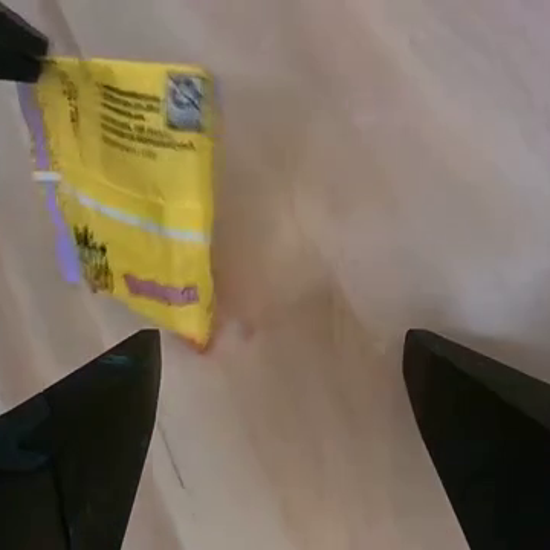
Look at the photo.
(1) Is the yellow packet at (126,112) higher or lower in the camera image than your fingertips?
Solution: higher
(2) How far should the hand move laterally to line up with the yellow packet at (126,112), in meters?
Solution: 0.040 m to the left
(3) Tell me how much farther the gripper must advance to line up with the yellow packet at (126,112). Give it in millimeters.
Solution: 31 mm
